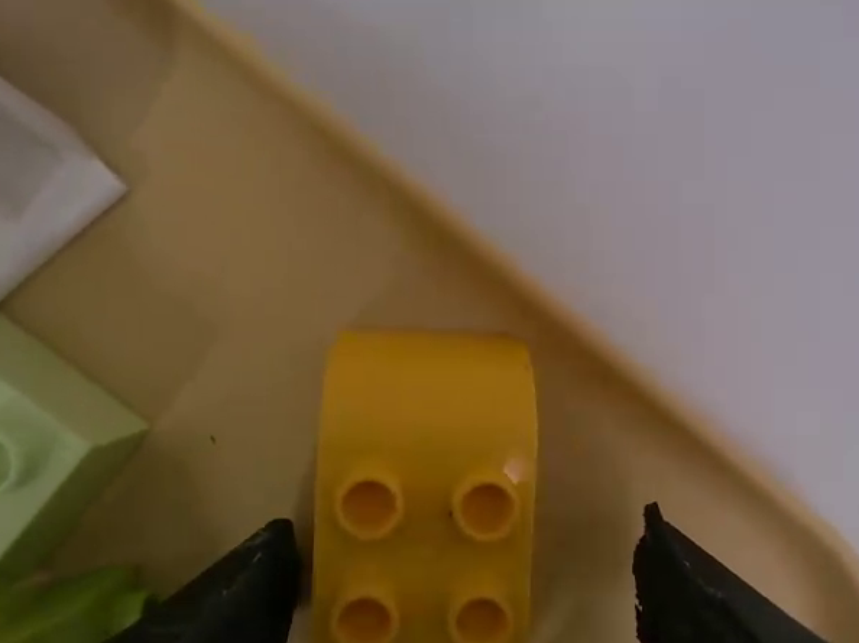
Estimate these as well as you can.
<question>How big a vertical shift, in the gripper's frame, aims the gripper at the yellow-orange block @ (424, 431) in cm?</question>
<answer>I'd say 2.6 cm up.</answer>
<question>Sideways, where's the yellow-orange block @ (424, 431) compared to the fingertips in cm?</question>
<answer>0.6 cm to the left.</answer>
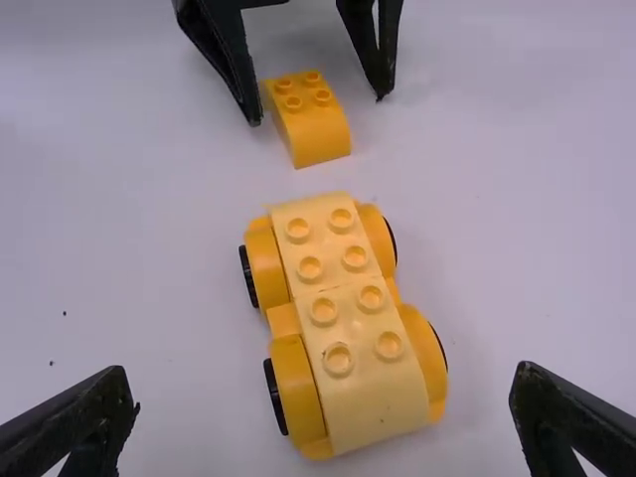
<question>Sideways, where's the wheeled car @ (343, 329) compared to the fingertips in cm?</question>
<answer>0.7 cm to the right.</answer>
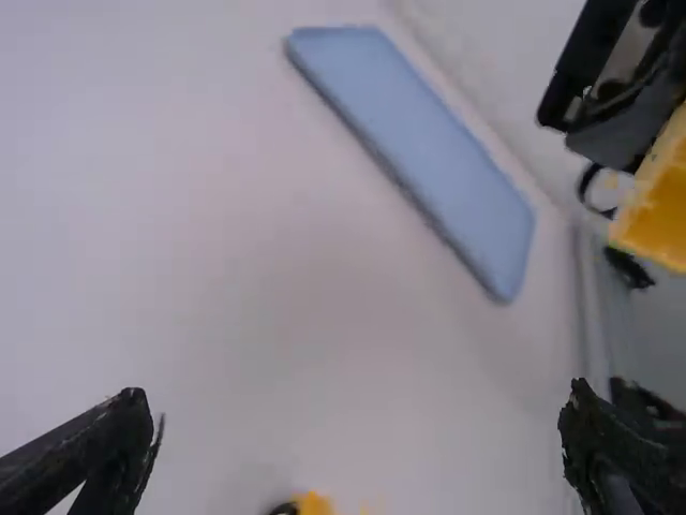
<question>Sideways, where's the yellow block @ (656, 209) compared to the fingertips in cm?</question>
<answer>9.5 cm to the right.</answer>
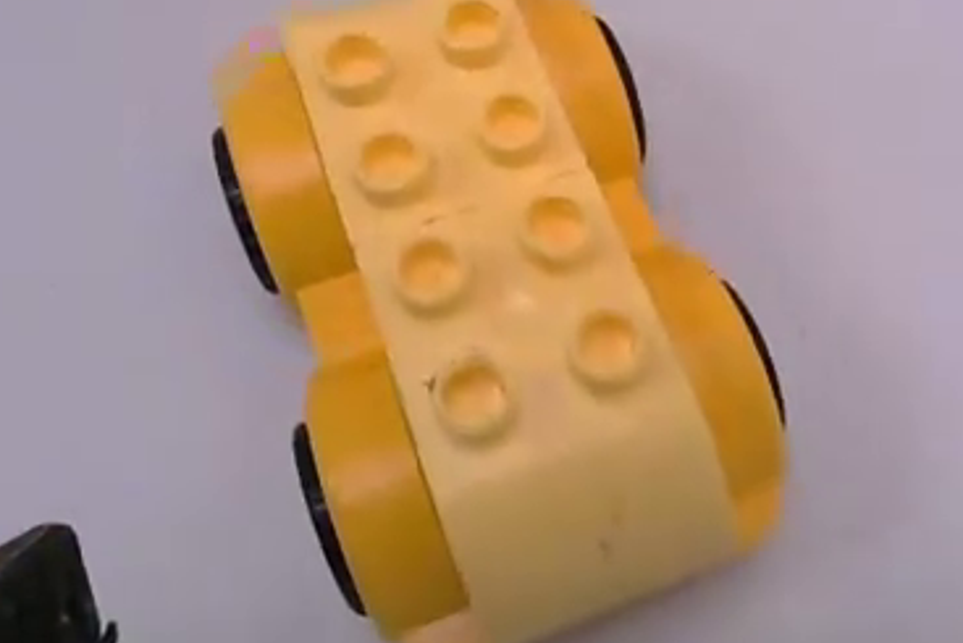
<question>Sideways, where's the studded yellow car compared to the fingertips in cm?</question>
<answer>1.1 cm to the left.</answer>
